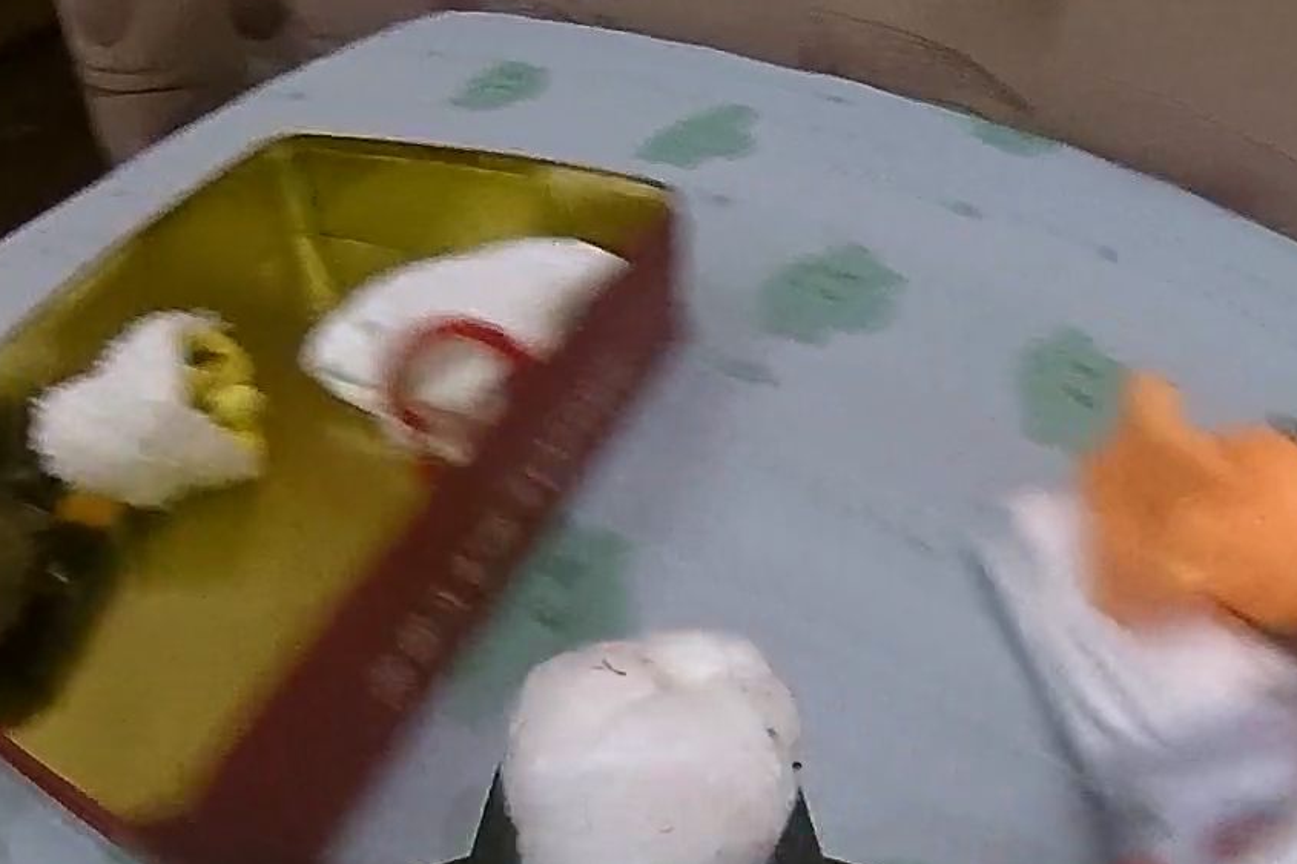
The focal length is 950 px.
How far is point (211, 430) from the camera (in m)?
0.238
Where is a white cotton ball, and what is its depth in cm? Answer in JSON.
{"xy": [654, 752], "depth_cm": 9.8}
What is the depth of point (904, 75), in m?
0.425
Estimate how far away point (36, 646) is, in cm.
23.0
